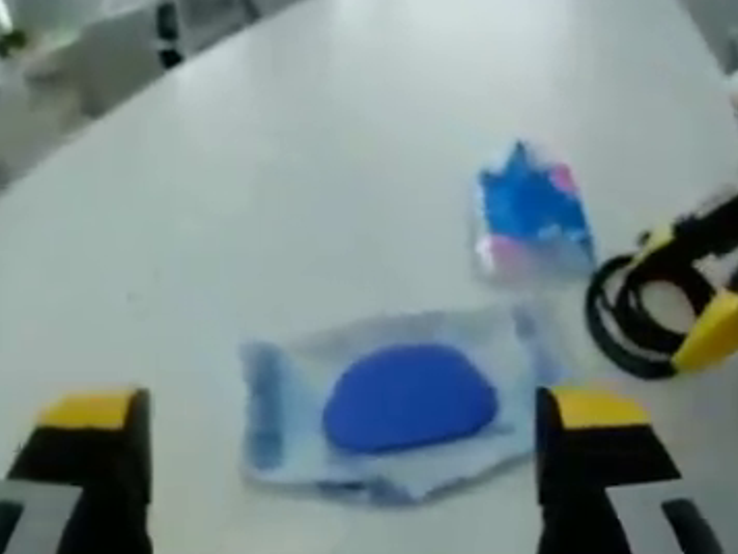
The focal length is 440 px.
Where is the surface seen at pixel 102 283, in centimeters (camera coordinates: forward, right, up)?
(41.3, -28.4, -1.6)

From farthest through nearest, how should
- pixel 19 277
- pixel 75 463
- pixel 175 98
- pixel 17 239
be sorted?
1. pixel 175 98
2. pixel 17 239
3. pixel 19 277
4. pixel 75 463

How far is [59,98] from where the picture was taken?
2331 millimetres

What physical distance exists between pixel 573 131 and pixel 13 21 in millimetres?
6578

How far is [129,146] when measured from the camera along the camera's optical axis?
0.642 metres

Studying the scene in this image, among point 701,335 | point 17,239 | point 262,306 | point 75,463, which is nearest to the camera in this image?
point 75,463

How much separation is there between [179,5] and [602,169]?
2.169 meters

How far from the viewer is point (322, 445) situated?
265 mm

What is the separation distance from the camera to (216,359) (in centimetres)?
33.4

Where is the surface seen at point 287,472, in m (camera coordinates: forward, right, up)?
(0.251, -0.048, -0.122)

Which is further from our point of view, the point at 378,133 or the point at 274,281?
the point at 378,133

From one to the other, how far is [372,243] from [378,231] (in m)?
0.018

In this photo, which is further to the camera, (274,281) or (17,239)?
(17,239)

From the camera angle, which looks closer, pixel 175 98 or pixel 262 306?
pixel 262 306

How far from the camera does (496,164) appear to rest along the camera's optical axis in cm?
45.0

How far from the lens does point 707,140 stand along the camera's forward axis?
0.413 meters

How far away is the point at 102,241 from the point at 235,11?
6.573 ft

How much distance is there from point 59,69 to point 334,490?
10.838 feet

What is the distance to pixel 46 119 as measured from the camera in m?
2.250

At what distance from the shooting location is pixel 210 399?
309 mm

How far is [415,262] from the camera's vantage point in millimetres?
377

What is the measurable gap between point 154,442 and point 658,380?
0.362 meters

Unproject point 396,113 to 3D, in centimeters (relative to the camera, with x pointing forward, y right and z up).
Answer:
(56.5, 4.0, 21.9)
